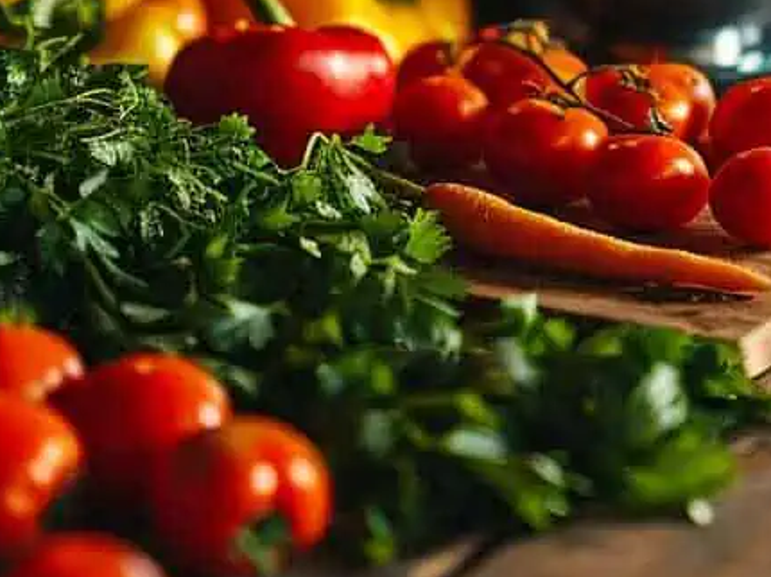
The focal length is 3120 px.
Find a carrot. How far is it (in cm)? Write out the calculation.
Position in the image: (580, 244)
Edge pixels: (429, 205), (770, 287)
Apparent size = sqrt((770 - 429)**2 + (287 - 205)**2) = 351 px
Physical size ~ 13.9 cm
Distance from the camera = focal length * physical size / apparent size = 3120 * 13.9 / 351 = 123.6 cm
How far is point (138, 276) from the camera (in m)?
1.16
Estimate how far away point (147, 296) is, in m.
1.15
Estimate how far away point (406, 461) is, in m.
1.06
